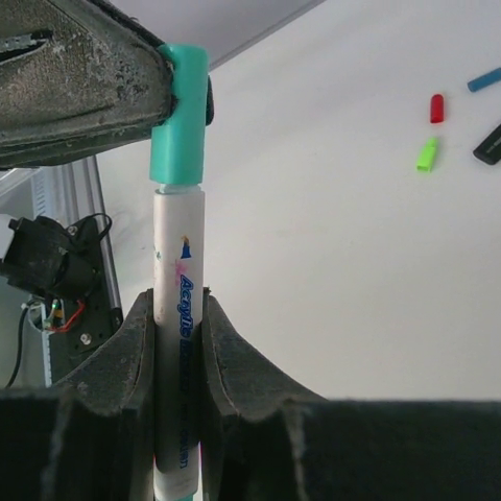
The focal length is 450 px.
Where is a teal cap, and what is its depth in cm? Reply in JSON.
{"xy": [176, 136], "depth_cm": 9.9}
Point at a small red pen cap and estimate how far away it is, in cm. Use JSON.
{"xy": [437, 114], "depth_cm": 47.3}
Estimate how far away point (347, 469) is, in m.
0.03
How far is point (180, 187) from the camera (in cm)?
10.2
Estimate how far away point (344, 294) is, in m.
0.46
